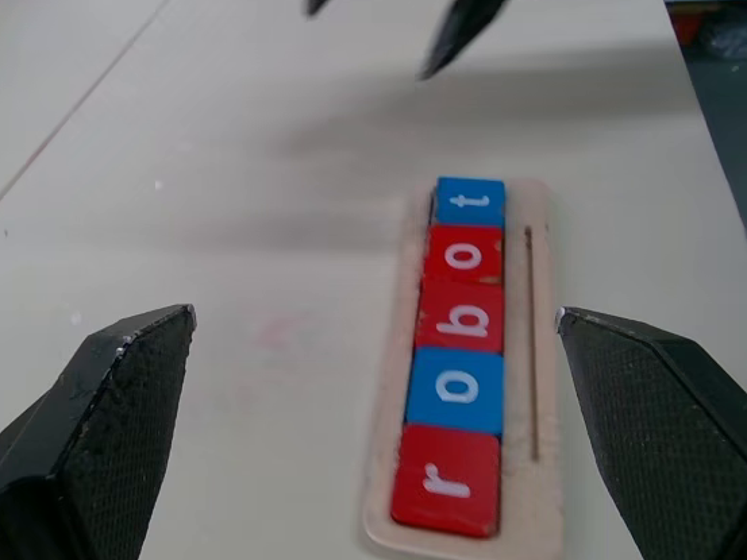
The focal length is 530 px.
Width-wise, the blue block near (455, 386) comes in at 0.032 m.
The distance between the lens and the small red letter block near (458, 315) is 0.204 m.
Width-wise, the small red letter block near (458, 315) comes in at 0.032 m.
